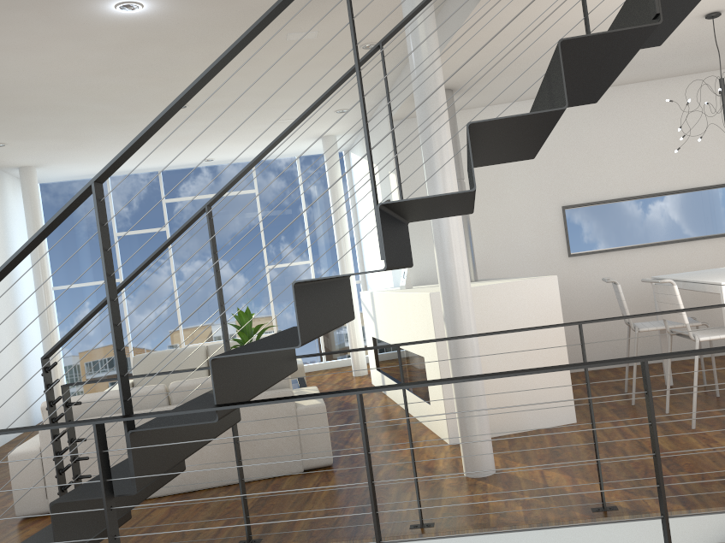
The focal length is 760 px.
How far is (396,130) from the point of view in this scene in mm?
6165

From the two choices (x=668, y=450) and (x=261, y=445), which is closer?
(x=668, y=450)

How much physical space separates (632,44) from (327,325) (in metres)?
1.16

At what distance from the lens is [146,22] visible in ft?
12.7

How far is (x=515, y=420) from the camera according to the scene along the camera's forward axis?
4217 millimetres

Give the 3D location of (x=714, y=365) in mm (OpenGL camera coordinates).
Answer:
(2072, -555, -4421)

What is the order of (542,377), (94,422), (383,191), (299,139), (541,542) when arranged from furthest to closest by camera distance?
(299,139) > (383,191) > (542,377) > (541,542) > (94,422)

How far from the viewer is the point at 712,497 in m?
2.79

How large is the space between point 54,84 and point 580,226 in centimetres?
397

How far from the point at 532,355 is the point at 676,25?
2.20m

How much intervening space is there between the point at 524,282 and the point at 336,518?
178 cm

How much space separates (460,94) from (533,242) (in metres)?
1.35

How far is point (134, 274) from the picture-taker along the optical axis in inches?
115

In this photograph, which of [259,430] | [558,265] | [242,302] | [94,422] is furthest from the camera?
[242,302]

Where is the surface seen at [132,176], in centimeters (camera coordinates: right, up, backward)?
(-249, 103, -828)

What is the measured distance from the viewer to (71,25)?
3785mm

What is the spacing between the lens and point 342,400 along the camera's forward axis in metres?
6.16

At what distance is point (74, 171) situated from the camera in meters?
7.68

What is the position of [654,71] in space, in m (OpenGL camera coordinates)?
(2.16, 1.48, -5.57)

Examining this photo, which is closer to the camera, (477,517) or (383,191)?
(477,517)

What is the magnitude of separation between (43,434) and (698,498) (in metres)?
3.03

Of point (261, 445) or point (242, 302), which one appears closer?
point (261, 445)

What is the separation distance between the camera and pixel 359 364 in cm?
751
